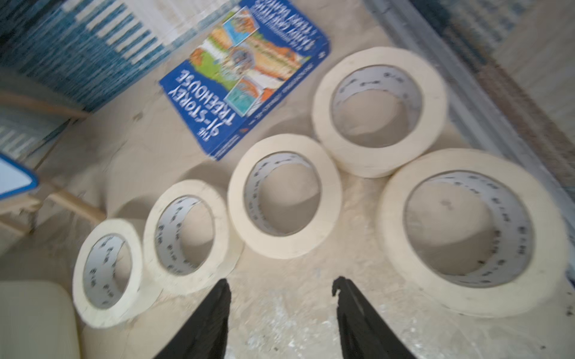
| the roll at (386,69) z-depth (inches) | 7.8 |
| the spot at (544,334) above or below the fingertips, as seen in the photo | below |
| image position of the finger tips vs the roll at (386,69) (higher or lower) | lower |
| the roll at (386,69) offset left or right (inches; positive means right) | 3.9 |
